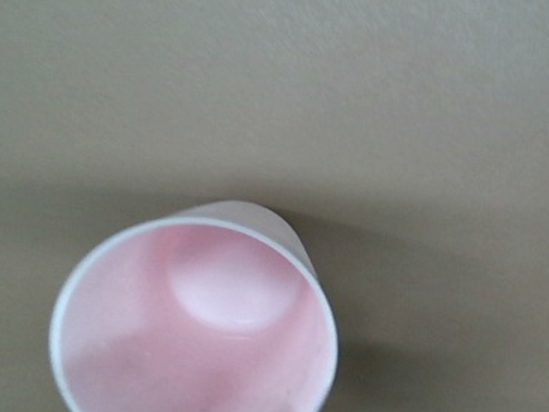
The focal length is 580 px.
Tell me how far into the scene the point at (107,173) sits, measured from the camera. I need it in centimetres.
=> 23.8 cm
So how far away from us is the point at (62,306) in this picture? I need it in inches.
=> 6.3 in
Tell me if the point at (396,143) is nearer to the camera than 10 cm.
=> no
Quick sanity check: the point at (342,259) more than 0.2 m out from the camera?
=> yes
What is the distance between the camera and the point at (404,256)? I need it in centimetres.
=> 23.6 cm
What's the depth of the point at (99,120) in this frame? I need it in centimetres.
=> 23.5 cm
